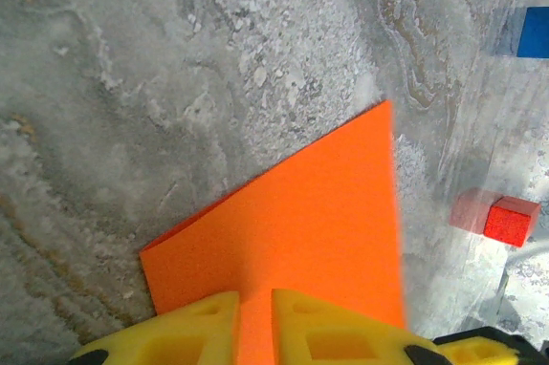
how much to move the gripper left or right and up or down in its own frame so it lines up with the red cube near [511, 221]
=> 22.3 cm right, 10.7 cm down
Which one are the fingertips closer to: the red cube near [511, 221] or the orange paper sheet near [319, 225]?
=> orange paper sheet
